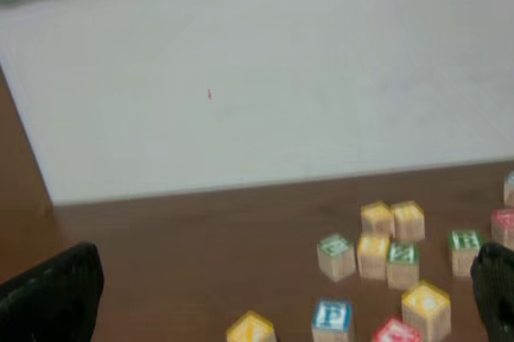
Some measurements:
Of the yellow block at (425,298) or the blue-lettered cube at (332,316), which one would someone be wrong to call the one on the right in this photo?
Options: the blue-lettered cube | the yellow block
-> the blue-lettered cube
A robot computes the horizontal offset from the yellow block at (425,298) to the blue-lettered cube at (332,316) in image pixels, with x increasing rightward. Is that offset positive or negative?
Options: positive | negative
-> negative
